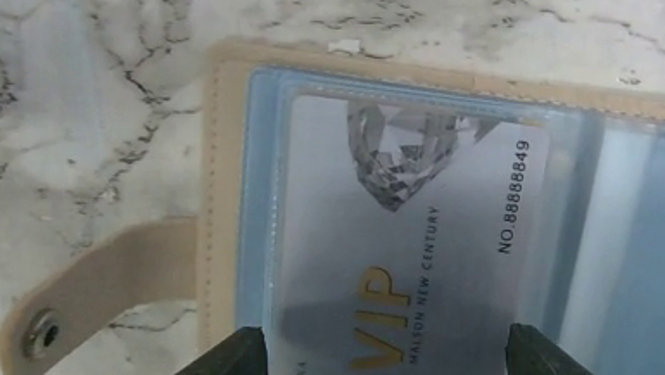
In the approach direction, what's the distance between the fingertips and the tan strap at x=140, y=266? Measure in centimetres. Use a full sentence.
Measured along the approach axis, the fingertips are short of the tan strap at x=140, y=266 by 1.7 centimeters.
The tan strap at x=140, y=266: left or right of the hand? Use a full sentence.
To line up with the tan strap at x=140, y=266, the gripper must shift left.
